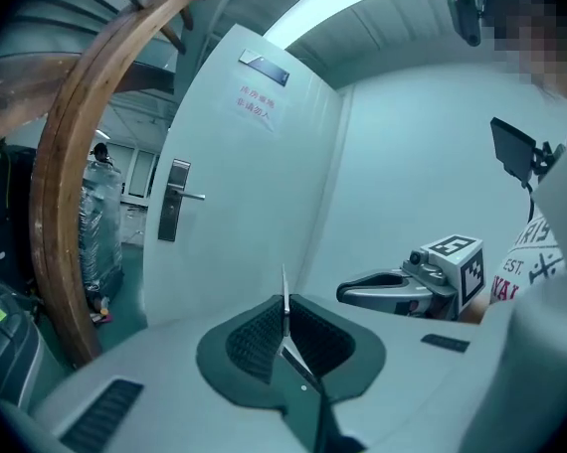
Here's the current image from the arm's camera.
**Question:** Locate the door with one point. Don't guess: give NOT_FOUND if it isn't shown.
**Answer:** (246, 167)

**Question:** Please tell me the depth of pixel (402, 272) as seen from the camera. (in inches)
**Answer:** 7.1 inches.

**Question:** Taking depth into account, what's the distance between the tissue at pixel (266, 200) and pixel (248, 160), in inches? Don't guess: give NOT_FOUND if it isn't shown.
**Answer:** NOT_FOUND

